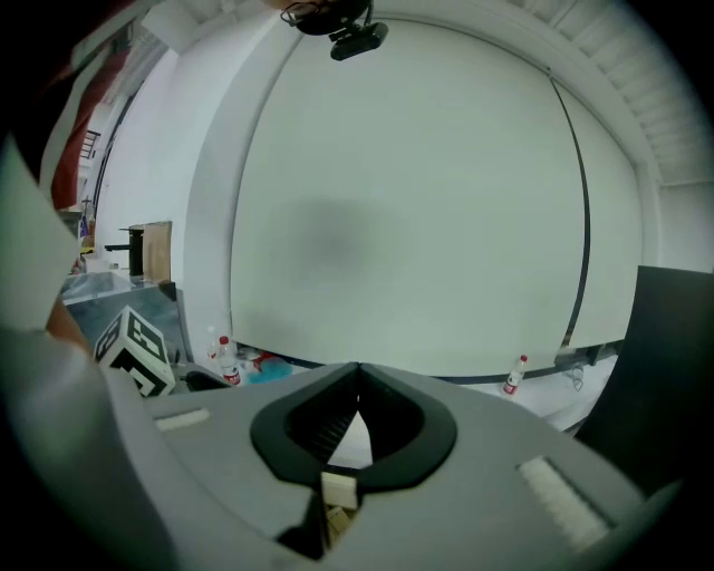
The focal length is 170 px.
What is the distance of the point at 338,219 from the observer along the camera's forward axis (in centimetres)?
54.4

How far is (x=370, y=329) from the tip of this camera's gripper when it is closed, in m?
0.503

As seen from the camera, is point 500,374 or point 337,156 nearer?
point 337,156

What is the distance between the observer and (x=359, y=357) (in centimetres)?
61.3

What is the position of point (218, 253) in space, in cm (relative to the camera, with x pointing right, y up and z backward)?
(-54.9, 11.6, -53.9)

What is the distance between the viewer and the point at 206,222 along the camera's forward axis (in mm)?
457

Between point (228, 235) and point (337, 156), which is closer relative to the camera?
point (337, 156)

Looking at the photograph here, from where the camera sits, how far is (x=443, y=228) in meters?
0.522

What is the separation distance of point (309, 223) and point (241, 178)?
38.4 centimetres

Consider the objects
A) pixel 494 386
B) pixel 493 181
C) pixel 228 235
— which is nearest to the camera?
pixel 493 181

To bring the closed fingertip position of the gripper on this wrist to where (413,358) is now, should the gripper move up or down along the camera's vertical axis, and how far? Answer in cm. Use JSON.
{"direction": "down", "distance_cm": 23.6}

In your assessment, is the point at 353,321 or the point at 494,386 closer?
the point at 353,321

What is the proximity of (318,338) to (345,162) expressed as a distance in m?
0.649

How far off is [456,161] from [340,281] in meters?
0.608

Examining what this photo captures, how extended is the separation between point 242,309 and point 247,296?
0.223 feet

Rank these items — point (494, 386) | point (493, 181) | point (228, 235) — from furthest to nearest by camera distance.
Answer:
point (494, 386)
point (228, 235)
point (493, 181)

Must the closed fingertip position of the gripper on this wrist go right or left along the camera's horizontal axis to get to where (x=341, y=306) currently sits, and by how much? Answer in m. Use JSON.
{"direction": "left", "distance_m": 0.054}

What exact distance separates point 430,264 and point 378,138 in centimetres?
48.5

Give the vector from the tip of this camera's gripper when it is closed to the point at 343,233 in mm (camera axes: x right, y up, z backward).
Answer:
(-47, 221, -444)

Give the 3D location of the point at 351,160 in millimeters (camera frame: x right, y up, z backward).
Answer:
(-25, 428, -507)

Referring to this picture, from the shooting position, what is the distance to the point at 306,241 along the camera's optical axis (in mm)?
564

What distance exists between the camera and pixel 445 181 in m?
0.494

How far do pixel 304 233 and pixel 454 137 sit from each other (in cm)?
67.0

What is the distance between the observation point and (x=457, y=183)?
491 mm

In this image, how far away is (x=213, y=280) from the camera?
1.770ft

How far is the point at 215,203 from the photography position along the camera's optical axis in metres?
0.474

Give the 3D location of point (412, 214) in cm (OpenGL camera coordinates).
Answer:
(17.6, 22.9, -52.3)
